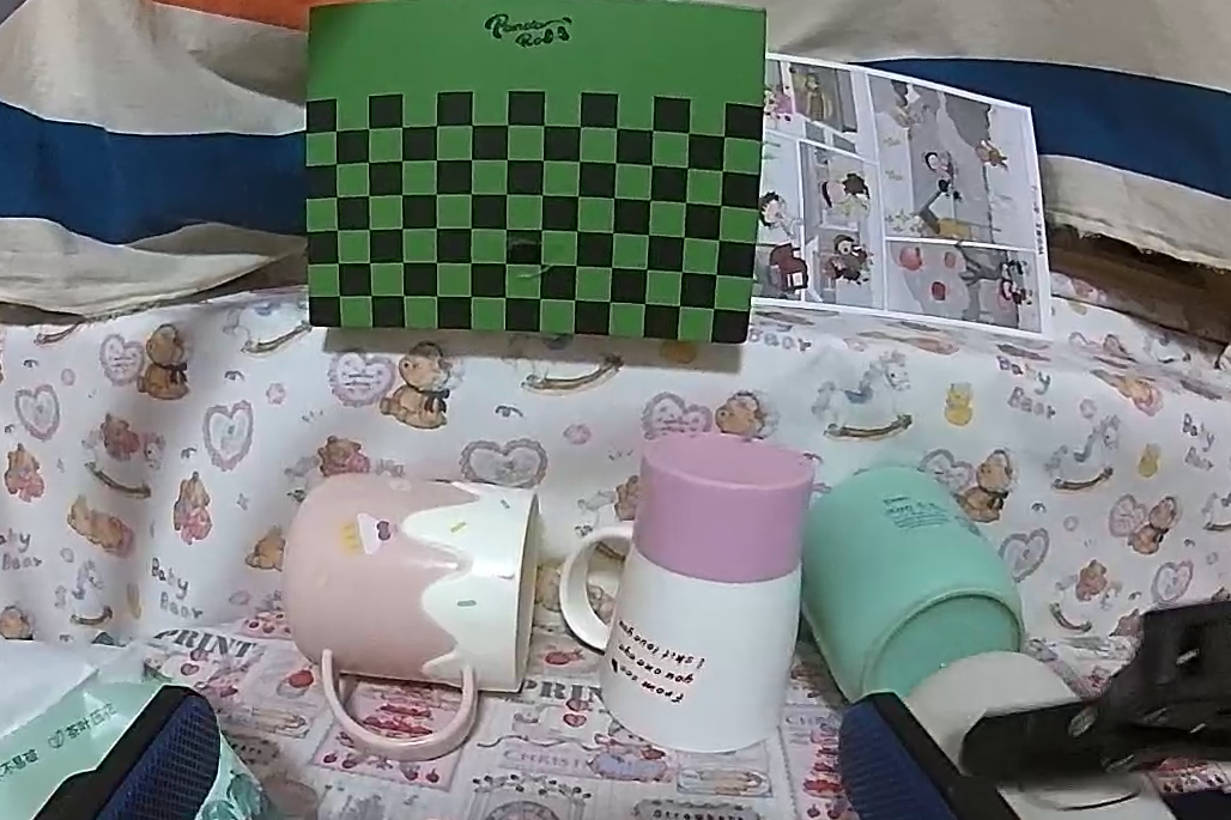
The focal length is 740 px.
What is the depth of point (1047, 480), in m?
0.292
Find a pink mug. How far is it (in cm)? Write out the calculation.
Location: (404, 581)
Opposite edges: (286, 610), (531, 627)
Apparent size = √((531 - 286)² + (627 - 610)²) = 246 px
Real size ≈ 9.2 cm
Distance from the camera = focal length · real size / apparent size = 740 · 9.2 / 246 = 27.7 cm
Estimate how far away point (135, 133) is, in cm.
29.3
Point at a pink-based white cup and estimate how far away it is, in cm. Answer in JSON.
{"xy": [703, 630], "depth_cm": 24.7}
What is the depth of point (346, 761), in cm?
24.8
